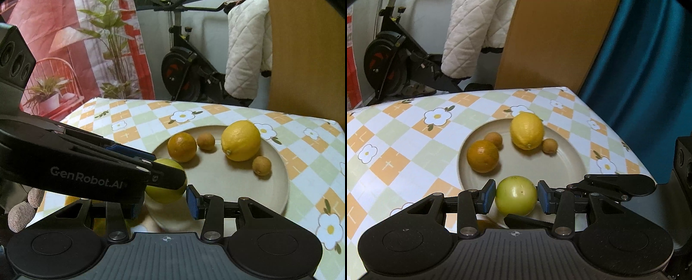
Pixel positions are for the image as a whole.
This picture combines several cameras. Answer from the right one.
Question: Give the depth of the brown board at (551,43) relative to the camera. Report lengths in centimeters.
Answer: 44.1 centimeters.

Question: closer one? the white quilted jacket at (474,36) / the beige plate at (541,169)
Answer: the beige plate

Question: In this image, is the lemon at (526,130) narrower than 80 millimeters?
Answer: Yes.

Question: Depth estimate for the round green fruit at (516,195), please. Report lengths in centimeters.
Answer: Somewhere near 14.1 centimeters.

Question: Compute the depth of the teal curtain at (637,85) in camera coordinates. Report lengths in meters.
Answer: Roughly 0.393 meters.

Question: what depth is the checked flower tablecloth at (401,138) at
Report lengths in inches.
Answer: I'd say 8.9 inches.

